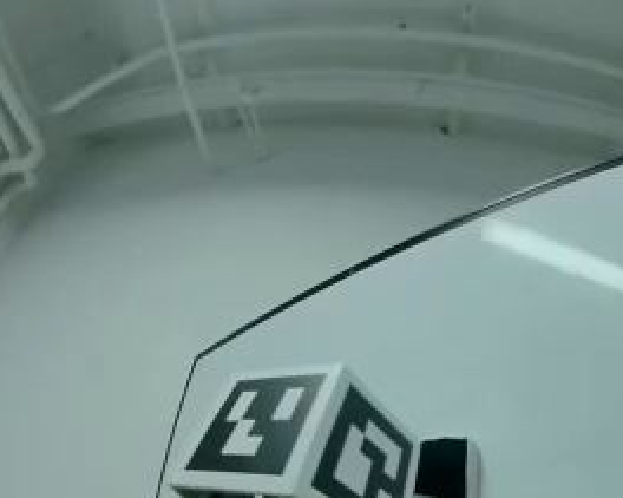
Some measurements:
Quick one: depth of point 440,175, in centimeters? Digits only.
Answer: 200
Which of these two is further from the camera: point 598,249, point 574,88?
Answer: point 574,88
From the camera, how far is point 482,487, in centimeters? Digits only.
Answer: 22
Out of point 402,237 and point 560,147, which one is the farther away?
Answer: point 560,147
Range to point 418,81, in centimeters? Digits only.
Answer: 198
